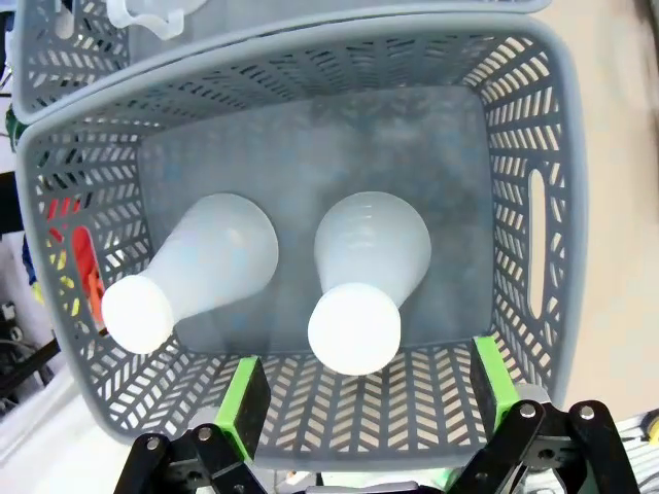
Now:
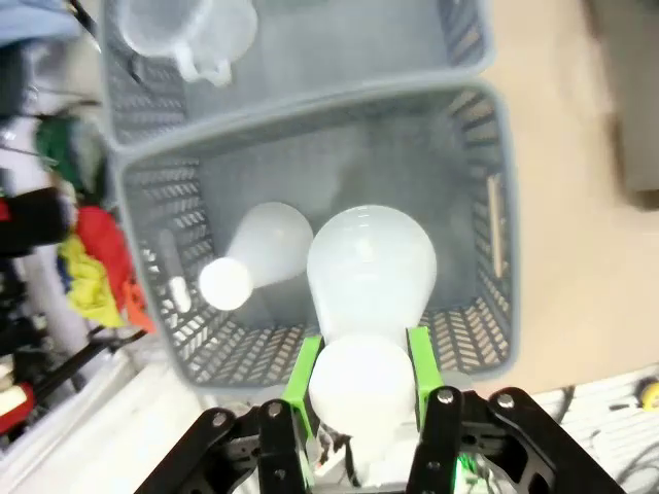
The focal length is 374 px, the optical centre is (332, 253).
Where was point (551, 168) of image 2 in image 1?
[592, 170]
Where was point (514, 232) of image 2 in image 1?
[577, 258]
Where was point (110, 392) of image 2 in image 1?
[74, 391]
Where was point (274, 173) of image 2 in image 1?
[230, 156]
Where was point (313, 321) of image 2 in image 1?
[276, 352]
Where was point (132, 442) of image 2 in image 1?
[92, 447]
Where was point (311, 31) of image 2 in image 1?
out of view
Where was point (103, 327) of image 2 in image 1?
hidden
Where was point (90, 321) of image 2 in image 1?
hidden
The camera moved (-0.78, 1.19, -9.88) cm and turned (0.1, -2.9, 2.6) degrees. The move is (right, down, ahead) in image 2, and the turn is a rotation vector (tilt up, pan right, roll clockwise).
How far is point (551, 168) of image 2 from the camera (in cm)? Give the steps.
In image 1: (592, 170)
Lens distortion: too large to triangulate
Estimated depth ≈ 33.0 cm
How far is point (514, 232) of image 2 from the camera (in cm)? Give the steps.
In image 1: (577, 258)
Lens distortion: too large to triangulate
Estimated depth ≈ 23.6 cm
